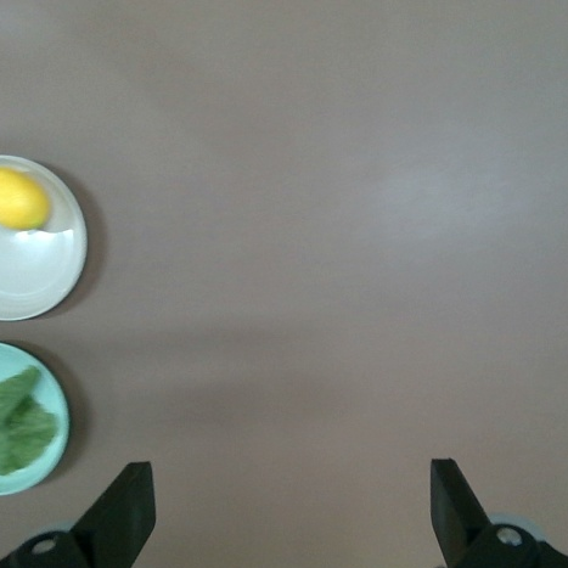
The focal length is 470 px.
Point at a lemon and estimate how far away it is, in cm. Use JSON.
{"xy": [11, 198], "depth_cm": 51.0}
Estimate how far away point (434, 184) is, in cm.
56.8
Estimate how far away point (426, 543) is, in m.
0.614
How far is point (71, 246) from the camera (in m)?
0.566
